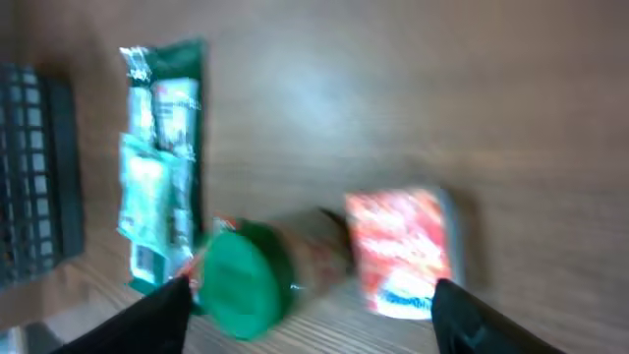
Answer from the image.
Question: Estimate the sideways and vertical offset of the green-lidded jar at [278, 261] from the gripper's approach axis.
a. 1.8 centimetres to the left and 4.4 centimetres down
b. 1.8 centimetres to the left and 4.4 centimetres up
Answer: a

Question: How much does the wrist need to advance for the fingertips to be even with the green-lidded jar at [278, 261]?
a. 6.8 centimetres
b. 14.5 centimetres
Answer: a

